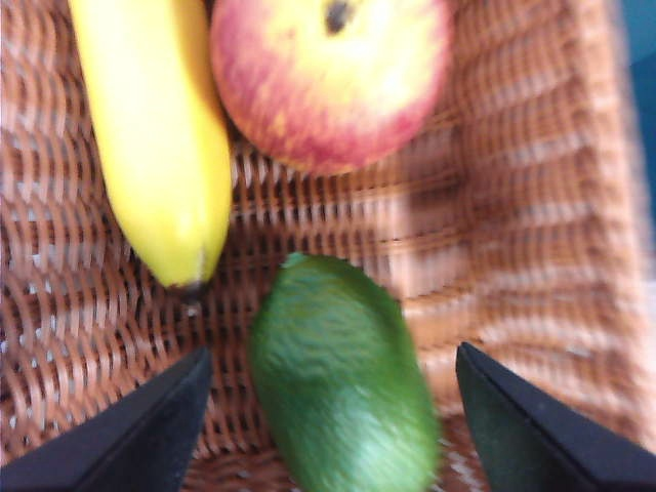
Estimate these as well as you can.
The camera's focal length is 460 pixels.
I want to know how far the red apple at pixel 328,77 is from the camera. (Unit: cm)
11.8 cm.
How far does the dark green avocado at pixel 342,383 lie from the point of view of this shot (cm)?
13.0 cm.
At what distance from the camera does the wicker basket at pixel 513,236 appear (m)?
0.166 m.
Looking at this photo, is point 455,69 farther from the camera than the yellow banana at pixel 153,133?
Yep.
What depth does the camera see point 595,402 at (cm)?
14.6 cm.
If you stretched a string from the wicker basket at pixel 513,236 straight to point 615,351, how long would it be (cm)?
4.9 cm.
